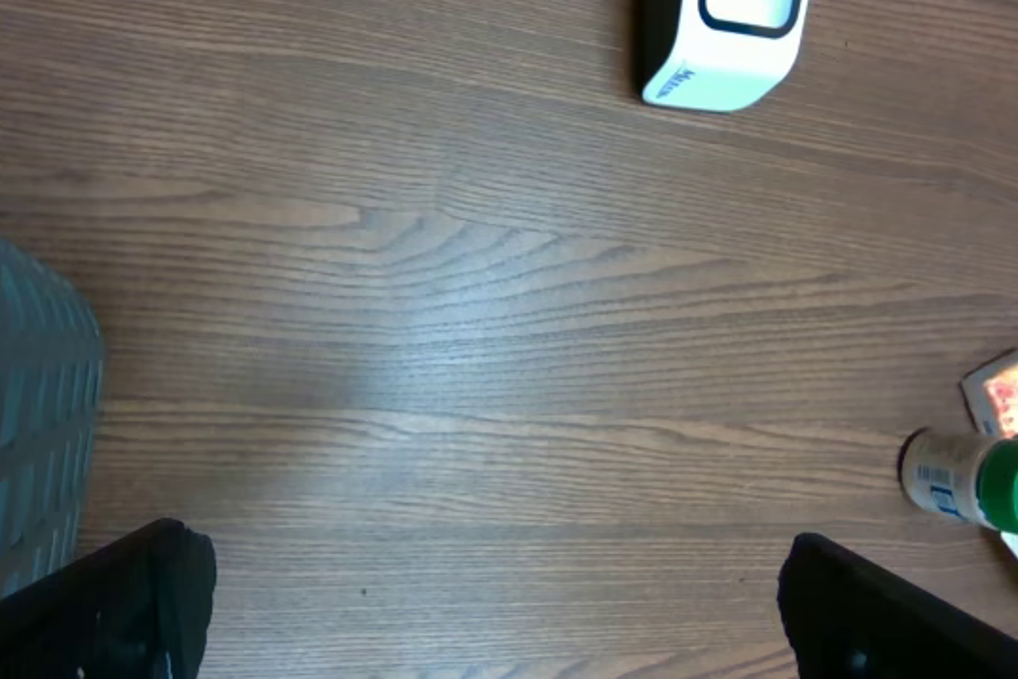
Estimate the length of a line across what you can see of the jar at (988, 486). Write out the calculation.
Actual size ≈ 6.2 cm
Edge pixels: (982, 525), (997, 439)
Size in the image = √((997 − 982)² + (525 − 439)²) = 87 px
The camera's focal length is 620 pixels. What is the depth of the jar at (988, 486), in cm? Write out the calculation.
Depth = focal length × actual size / size in the image = 620 × 6.2 / 87 = 44.2 cm
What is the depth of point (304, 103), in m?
0.37
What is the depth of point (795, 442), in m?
0.46
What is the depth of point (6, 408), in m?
0.18
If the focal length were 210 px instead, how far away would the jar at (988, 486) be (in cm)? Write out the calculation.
Depth = focal length × actual size / size in the image = 210 × 6.2 / 87 = 15.0 cm
